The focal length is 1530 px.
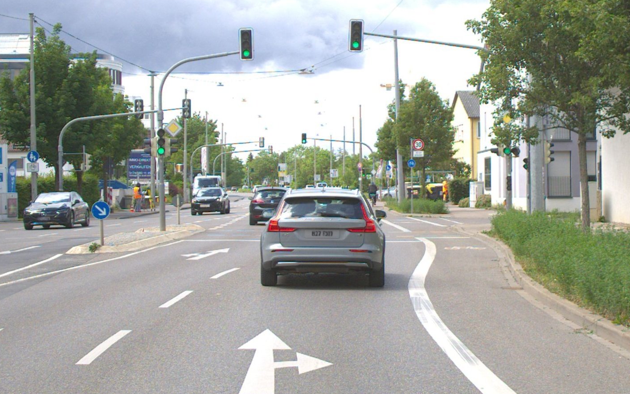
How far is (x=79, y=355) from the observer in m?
13.5

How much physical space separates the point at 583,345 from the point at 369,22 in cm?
3301

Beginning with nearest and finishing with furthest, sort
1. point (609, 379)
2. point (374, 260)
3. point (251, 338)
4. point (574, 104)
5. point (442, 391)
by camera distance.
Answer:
point (442, 391) < point (609, 379) < point (251, 338) < point (374, 260) < point (574, 104)

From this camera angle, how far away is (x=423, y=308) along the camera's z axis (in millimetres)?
19201

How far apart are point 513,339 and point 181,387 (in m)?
4.91

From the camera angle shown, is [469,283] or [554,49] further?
[554,49]

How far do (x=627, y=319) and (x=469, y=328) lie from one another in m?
1.74

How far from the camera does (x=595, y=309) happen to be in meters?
17.6

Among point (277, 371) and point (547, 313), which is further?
point (547, 313)

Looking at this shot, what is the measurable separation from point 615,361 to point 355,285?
10086 mm

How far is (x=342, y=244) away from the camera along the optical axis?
21.6 m

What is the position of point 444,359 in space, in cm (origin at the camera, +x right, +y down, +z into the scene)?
(115, 143, 1360)

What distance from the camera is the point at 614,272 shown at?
17016 millimetres

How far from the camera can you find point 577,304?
1840 cm

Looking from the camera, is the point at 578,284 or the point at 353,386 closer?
the point at 353,386

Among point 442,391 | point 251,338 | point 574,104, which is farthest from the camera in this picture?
point 574,104

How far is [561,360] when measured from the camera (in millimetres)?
13562

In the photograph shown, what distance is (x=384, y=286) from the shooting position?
72.7 feet

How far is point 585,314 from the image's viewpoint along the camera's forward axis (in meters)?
17.3

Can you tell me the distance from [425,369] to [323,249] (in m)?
8.79

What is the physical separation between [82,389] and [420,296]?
1010cm

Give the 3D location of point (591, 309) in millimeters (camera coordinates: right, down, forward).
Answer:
(3213, 1296, 17686)

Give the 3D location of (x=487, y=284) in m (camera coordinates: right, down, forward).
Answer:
(2.73, 1.37, 24.14)
